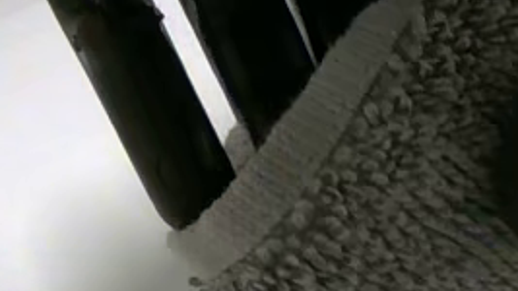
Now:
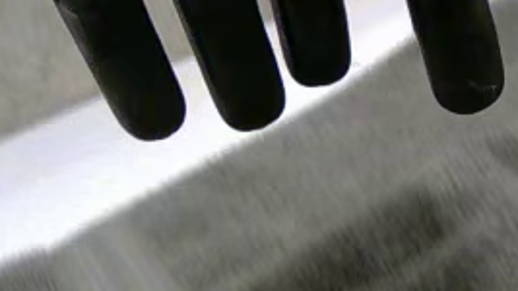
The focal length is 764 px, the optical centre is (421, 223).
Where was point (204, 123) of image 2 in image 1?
[35, 30]
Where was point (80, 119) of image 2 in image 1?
out of view
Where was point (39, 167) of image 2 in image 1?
out of view
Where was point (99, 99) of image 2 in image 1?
out of view
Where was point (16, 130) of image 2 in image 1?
out of view
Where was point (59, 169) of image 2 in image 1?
out of view
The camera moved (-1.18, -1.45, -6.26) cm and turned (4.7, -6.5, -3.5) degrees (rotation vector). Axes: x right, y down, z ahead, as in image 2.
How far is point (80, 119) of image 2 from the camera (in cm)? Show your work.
Match in image 1: out of view, so can't triangulate
Estimated depth ≈ 57.2 cm
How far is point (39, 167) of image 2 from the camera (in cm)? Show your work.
Match in image 1: out of view, so can't triangulate
Estimated depth ≈ 50.6 cm
